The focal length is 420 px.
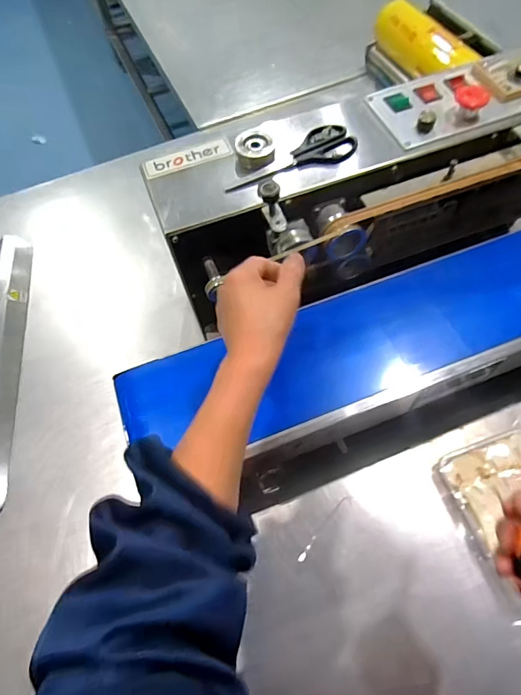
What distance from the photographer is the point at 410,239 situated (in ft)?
1.788

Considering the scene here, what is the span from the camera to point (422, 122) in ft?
1.645

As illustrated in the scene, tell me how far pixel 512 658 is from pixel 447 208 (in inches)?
20.30

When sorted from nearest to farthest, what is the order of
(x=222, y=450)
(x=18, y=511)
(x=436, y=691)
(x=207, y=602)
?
(x=207, y=602), (x=222, y=450), (x=436, y=691), (x=18, y=511)

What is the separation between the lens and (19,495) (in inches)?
23.39

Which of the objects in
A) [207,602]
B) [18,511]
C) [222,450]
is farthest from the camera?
[18,511]

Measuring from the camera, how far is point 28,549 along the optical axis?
1.831ft

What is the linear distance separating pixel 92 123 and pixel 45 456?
2.028 metres

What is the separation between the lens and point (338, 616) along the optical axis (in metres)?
0.506

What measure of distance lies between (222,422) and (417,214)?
0.366m

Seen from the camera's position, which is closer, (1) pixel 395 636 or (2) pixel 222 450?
(2) pixel 222 450

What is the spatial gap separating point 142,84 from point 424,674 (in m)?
2.461

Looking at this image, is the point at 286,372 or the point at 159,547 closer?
the point at 159,547

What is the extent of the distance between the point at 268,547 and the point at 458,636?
237mm

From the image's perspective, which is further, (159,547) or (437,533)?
(437,533)

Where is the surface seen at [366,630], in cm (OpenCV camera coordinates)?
(12.5, 33.3, 49.7)

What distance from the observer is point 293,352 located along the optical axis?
1.654 ft

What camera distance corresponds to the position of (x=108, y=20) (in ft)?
7.093

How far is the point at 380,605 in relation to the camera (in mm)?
509

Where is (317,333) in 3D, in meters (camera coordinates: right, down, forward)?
(0.070, -0.017, 0.514)

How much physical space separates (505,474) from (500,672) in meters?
0.212

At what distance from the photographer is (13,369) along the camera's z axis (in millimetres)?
692

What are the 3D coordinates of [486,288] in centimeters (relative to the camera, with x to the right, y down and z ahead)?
(27.7, -7.2, 51.9)
